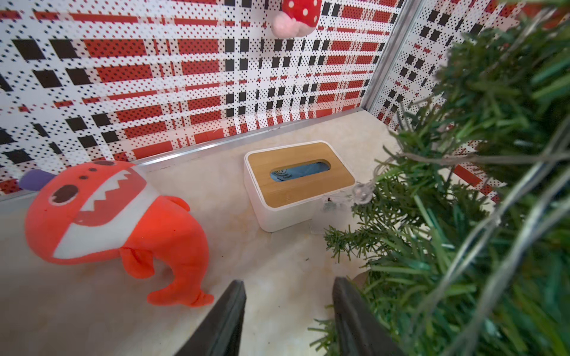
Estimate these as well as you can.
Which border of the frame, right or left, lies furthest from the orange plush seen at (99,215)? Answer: right
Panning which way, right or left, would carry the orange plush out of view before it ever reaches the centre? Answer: right
